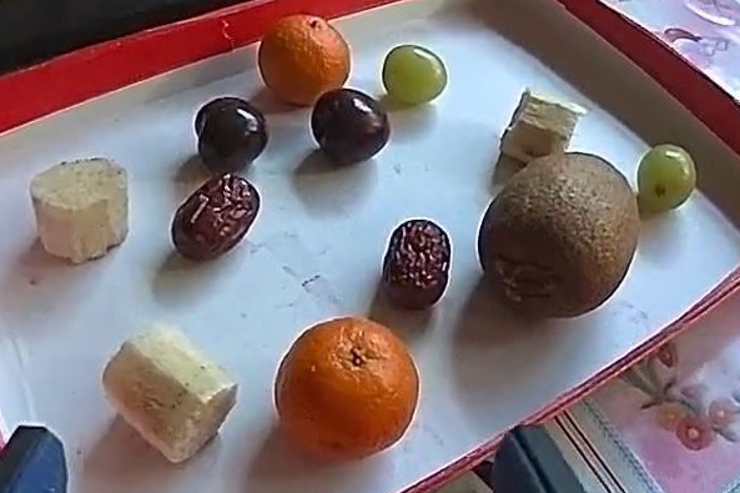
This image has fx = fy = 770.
Reading the picture as a north-up map, is the bigger tangerine @ (350, 382) further south than the brown kiwi?
yes
Reading across the image the way English is read, which one comes later, the brown kiwi or the green grape @ (412, 73)?
the brown kiwi
If the arm must stay on the far side of the green grape @ (412, 73) from the brown kiwi, which side of the green grape @ (412, 73) should it be on, left or right?
left
Does `assert z(the bigger tangerine @ (350, 382)) <= z(the green grape @ (412, 73))` pass, with z the distance along the camera's optical axis?
yes
